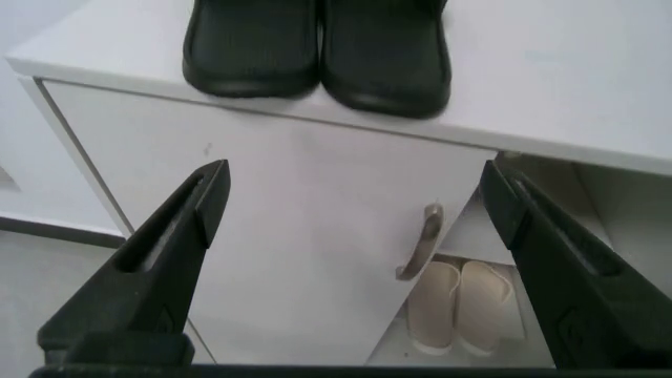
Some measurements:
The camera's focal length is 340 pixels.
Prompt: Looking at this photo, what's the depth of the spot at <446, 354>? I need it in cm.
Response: 49.6

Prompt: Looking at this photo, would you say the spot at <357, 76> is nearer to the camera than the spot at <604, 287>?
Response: no

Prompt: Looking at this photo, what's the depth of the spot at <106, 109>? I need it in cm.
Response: 22.8

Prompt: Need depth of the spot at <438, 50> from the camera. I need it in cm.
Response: 21.4

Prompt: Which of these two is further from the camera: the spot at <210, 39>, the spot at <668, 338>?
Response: spot at <210, 39>

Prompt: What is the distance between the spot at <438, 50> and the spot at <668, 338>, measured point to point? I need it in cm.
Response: 18.9

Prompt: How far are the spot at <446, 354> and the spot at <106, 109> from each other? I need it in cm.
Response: 50.9

